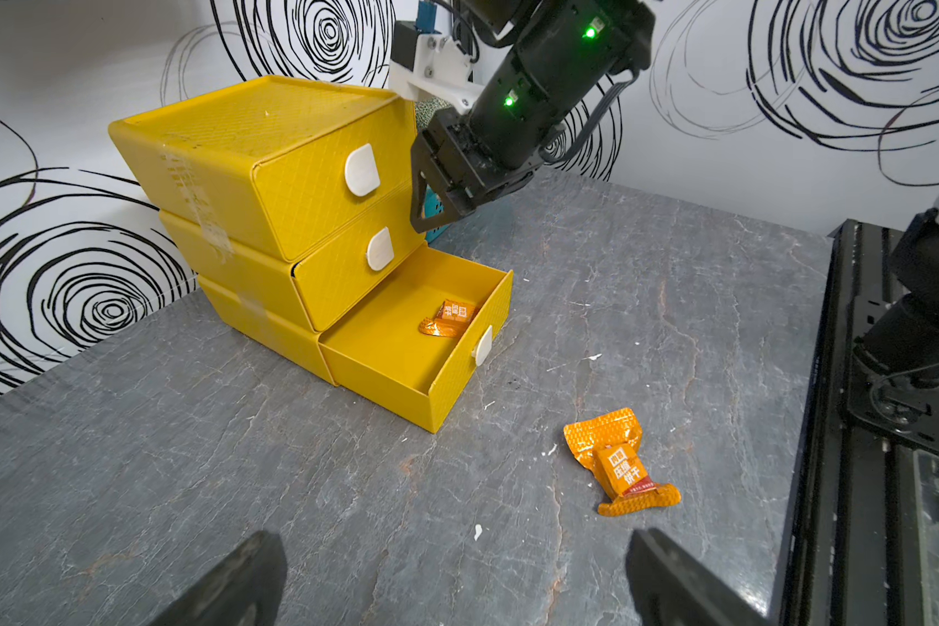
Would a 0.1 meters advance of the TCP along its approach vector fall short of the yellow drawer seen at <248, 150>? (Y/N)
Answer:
Y.
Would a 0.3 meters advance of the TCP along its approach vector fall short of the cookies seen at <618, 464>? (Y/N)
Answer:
N.
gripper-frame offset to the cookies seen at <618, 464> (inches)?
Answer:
The TCP reaches the cookies seen at <618, 464> after a tool-frame translation of 5.5 inches right, 5.7 inches down and 6.7 inches forward.
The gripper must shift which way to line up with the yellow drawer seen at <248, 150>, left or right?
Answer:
Left for the yellow drawer seen at <248, 150>.
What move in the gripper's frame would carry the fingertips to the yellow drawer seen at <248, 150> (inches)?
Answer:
It's 6.0 inches left, 3.1 inches up and 9.6 inches forward in the gripper's frame.
